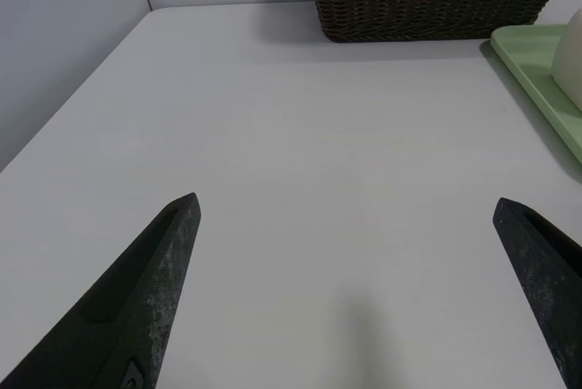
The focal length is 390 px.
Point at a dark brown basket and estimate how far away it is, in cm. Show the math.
Location: (355, 20)
Endpoints: (320, 20), (534, 20)
Size in the image = 534 − 320 = 214 px
True size ≈ 23.4 cm
Depth = focal length × true size ÷ size in the image = 390 × 23.4 ÷ 214 = 42.6 cm
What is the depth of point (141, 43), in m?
0.458
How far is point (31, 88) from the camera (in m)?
0.355
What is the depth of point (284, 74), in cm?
38.0
